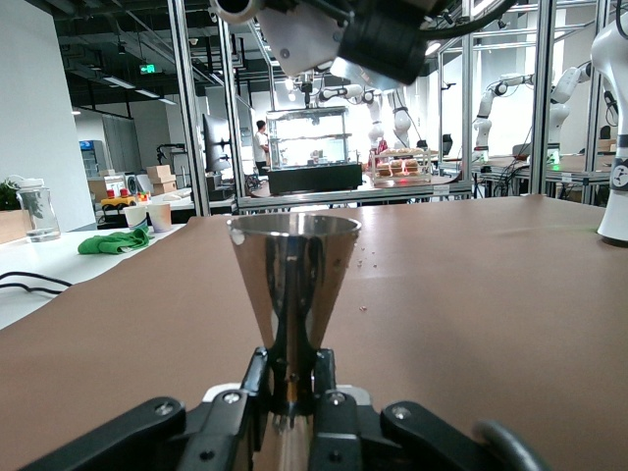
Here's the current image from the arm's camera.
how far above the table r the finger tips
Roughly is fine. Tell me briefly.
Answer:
The drop is 98 millimetres.
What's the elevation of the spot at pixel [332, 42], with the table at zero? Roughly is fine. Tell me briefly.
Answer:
It's 267 millimetres up.
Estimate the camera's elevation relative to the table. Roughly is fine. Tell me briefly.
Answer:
It's 193 millimetres up.
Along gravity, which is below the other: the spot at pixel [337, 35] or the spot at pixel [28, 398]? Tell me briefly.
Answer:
The spot at pixel [28, 398] is lower.
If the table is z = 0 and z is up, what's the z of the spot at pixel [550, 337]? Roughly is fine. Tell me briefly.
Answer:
Its height is 0 millimetres.
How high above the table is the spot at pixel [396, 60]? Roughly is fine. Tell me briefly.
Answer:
Its height is 249 millimetres.
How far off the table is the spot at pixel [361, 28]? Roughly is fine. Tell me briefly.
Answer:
It's 269 millimetres up.
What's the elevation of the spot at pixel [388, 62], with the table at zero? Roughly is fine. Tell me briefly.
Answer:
Its height is 248 millimetres.
